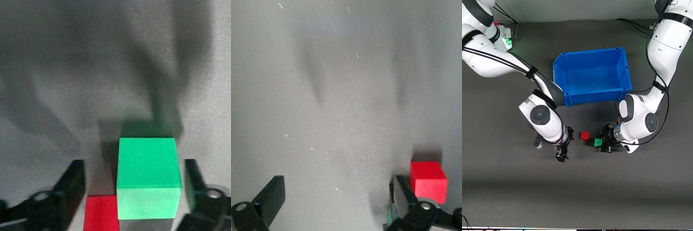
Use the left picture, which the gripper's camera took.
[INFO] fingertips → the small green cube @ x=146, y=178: 3.4 centimetres
